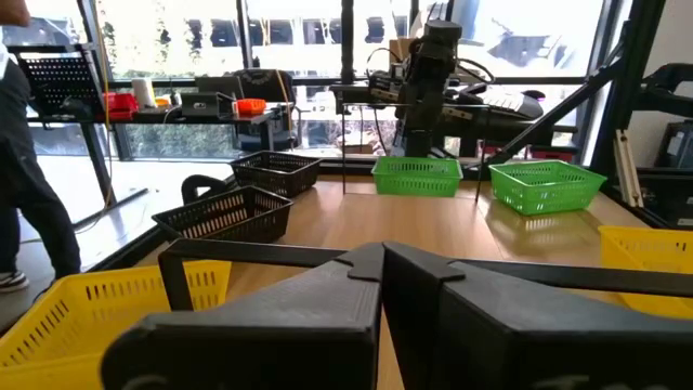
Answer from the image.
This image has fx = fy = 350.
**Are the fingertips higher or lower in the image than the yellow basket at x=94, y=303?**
In the image, the fingertips appear higher than the yellow basket at x=94, y=303.

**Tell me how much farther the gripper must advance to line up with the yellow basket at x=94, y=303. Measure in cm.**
Around 18.5 centimeters forward.

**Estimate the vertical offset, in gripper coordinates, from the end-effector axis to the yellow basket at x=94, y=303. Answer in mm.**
It's 157 millimeters down.

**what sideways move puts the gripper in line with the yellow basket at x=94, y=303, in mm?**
From here, 259 millimeters left.

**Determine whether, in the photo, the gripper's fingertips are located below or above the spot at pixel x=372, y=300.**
The gripper's fingertips appear above the spot at pixel x=372, y=300 in the photo.

